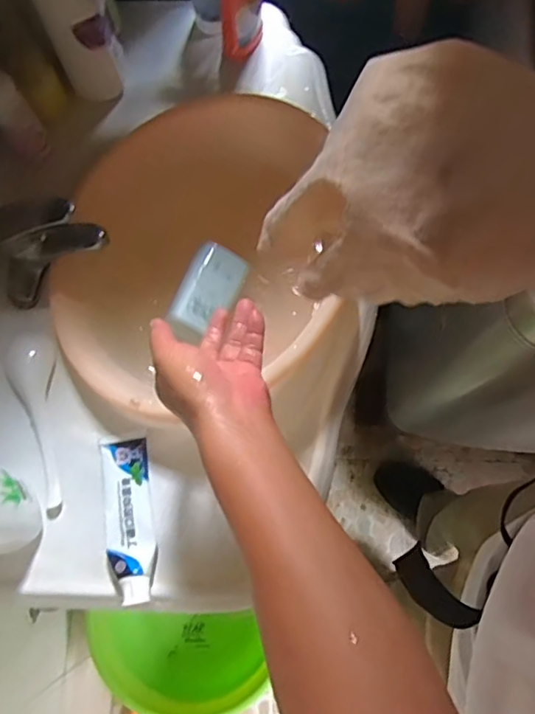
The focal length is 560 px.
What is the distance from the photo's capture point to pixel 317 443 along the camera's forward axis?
0.64m

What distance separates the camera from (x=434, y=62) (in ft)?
1.12

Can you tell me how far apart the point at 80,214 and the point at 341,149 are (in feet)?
1.29

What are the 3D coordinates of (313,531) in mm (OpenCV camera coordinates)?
(27, 101, 326)

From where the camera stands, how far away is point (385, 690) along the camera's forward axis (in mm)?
264

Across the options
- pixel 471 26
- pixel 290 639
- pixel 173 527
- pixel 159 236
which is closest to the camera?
pixel 290 639

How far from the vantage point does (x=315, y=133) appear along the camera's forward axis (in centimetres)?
61.3

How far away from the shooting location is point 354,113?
343 millimetres

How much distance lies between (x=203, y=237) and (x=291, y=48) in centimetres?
30.3

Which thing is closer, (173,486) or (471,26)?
(173,486)

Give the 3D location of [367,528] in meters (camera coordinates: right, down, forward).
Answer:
(0.232, 0.397, 1.302)

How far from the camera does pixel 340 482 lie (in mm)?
1340

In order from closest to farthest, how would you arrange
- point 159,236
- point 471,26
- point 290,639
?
1. point 290,639
2. point 159,236
3. point 471,26

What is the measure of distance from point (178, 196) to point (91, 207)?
3.92 inches

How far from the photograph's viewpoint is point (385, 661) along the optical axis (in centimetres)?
27.4

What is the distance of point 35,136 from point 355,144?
0.50m

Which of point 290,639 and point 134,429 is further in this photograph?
point 134,429

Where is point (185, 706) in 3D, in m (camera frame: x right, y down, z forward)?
(-0.139, 0.588, 0.947)

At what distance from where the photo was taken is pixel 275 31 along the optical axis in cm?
76.3

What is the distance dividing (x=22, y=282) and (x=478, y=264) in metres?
0.53

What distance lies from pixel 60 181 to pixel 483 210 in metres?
0.58

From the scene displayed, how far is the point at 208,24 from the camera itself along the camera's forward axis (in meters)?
0.75

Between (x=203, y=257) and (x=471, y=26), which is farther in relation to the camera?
(x=471, y=26)
